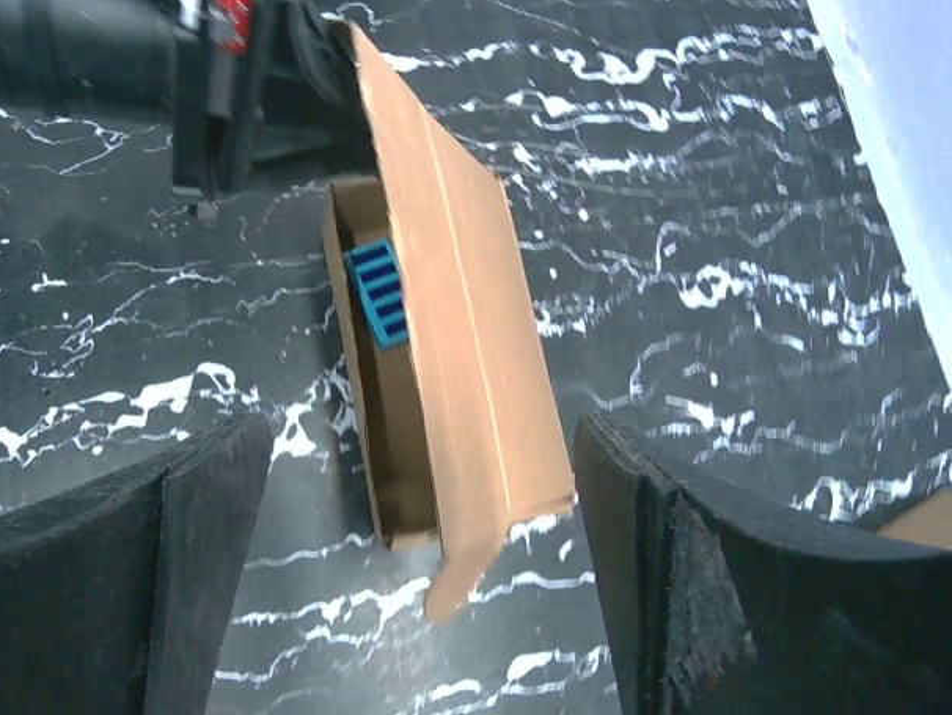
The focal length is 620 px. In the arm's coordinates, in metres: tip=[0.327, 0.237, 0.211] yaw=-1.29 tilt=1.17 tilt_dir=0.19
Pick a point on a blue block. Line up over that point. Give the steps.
Blue block: pixel (371, 264)
Going straight down, the gripper lands at: (346, 486)
Error right in the picture ≈ 0.007 m
Error up in the picture ≈ 0.118 m
Picture right, in the arm's axes = (cos(yaw), sin(yaw)) = (cos(-1.29), sin(-1.29)) = (0.277, -0.961)
Picture up, in the arm's axes = (-sin(yaw), cos(yaw)) = (0.961, 0.277)
Move = error right × picture right + error up × picture up = 0.007 × (0.277, -0.961) + 0.118 × (0.961, 0.277) = (0.115, 0.026) m
New position = tip + move = (0.327, 0.237) + (0.115, 0.026) = (0.442, 0.263) m
Length of the move = √(0.115² + 0.026²) = 0.118 m
Already lined up (within 0.02 m)? 0.118 ≥ 0.02, so no
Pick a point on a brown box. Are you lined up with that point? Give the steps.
Brown box: pixel (465, 453)
Going straight down, the gripper lands at: (346, 486)
Error right in the picture ≈ 0.026 m
Error up in the picture ≈ 0.001 m
Picture right, in the arm's axes = (cos(yaw), sin(yaw)) = (cos(-1.29), sin(-1.29)) = (0.277, -0.961)
Picture up, in the arm's axes = (-sin(yaw), cos(yaw)) = (0.961, 0.277)
Move = error right × picture right + error up × picture up = 0.026 × (0.277, -0.961) + 0.001 × (0.961, 0.277) = (0.008, -0.025) m
New position = tip + move = (0.327, 0.237) + (0.008, -0.025) = (0.335, 0.212) m
Length of the move = √(0.008² + (-0.025)²) = 0.026 m
Lined up (within 0.02 m)? 0.026 ≥ 0.02, so no
